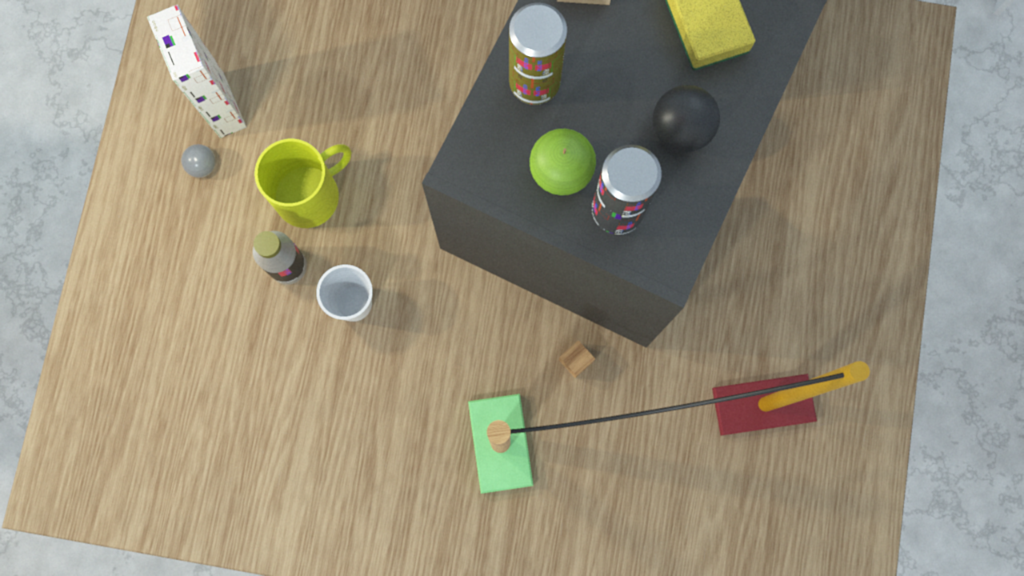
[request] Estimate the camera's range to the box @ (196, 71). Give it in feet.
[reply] 4.1 feet.
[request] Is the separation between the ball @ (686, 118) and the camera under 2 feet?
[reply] No.
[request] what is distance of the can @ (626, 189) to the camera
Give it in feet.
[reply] 3.2 feet.
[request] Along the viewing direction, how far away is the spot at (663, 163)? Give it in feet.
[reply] 3.7 feet.
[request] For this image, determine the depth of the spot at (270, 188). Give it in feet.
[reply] 4.6 feet.
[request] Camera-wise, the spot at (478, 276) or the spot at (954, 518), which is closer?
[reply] The spot at (478, 276).
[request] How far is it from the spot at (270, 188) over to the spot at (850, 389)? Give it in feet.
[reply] 2.5 feet.
